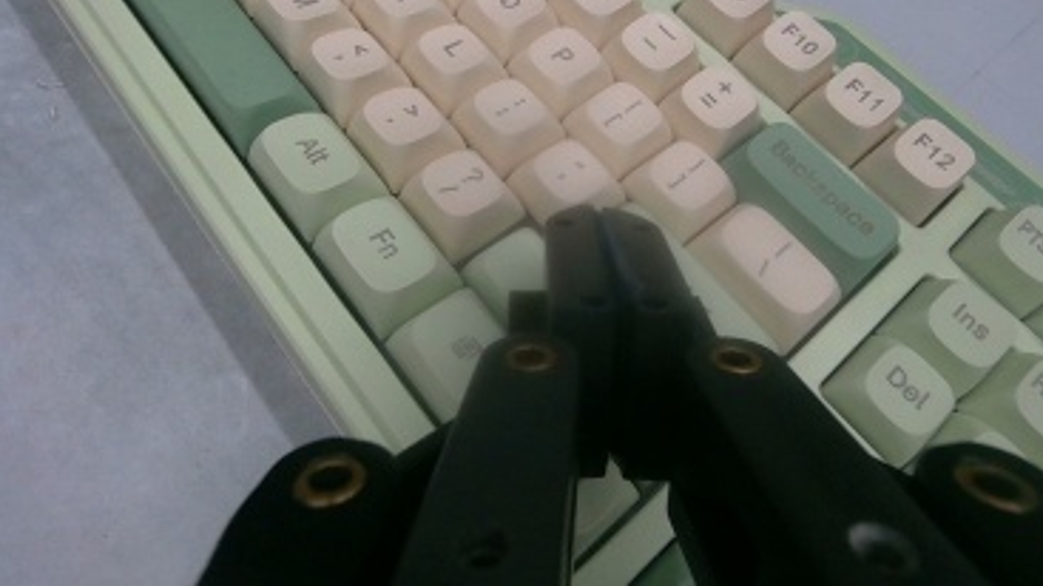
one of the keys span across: 1.6 centimeters
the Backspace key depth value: 12.2 centimeters
